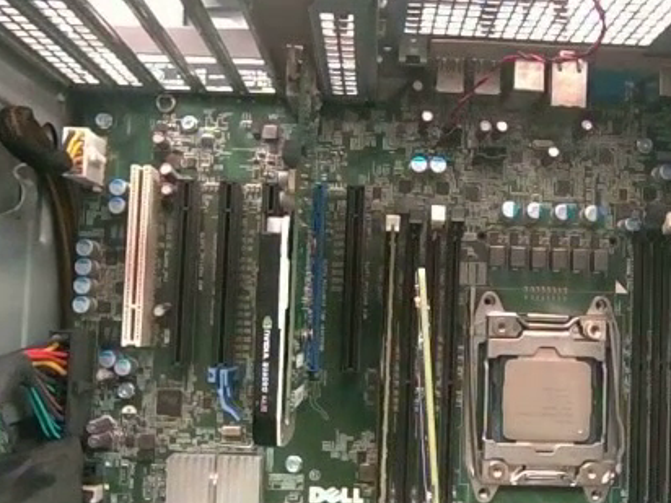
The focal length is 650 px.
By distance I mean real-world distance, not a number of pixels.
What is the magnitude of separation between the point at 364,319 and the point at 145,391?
11.2 centimetres

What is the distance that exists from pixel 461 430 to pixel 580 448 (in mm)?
58

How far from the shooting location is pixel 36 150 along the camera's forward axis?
27.9 centimetres

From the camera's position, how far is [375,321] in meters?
0.316

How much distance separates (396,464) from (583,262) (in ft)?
0.441

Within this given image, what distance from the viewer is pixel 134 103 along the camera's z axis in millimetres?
335

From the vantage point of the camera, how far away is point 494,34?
0.288m

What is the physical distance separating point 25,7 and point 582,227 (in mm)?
255

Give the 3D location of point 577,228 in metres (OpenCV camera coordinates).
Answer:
(0.121, -0.012, 0.315)

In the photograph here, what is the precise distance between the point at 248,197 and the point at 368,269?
6.9 cm

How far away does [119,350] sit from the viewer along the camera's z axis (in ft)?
1.053

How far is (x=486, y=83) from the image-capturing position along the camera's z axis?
0.310 meters

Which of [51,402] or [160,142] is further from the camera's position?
[160,142]

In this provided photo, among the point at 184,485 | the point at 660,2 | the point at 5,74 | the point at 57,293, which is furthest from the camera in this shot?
the point at 57,293

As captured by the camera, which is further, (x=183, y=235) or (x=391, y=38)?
(x=183, y=235)

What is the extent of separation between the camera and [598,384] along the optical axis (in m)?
0.303

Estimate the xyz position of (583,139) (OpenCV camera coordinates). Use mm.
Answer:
(126, -57, 320)

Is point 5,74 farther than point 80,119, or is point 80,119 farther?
point 80,119

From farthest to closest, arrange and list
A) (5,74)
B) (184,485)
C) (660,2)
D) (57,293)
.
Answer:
1. (57,293)
2. (184,485)
3. (5,74)
4. (660,2)

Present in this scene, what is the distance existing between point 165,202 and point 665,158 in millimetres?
252

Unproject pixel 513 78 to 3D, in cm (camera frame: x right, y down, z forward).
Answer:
(8.3, -8.0, 29.8)

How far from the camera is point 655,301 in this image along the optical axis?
30.8cm

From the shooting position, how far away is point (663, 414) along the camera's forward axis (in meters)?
0.302
